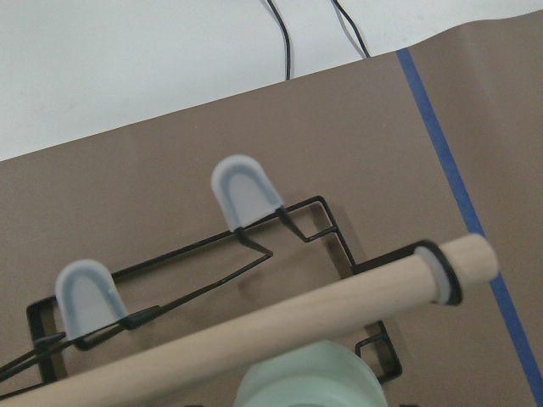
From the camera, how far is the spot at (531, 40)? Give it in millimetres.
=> approximately 317 millimetres
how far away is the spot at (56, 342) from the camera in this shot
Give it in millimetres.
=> approximately 284 millimetres
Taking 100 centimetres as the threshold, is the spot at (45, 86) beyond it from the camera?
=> no
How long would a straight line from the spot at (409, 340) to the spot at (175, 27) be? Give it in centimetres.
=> approximately 41.1 centimetres
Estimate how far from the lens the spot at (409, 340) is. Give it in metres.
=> approximately 0.275 metres
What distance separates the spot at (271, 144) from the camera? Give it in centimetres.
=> approximately 31.2 centimetres
